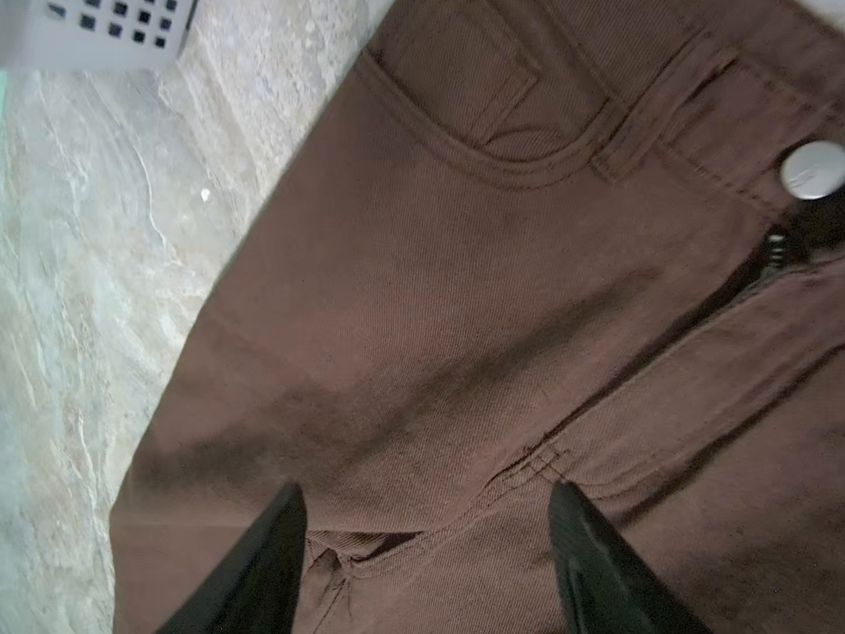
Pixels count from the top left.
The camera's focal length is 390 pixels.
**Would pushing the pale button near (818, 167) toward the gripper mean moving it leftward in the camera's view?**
yes

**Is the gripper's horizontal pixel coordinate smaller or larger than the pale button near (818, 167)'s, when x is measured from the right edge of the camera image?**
larger

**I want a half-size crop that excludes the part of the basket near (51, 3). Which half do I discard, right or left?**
left

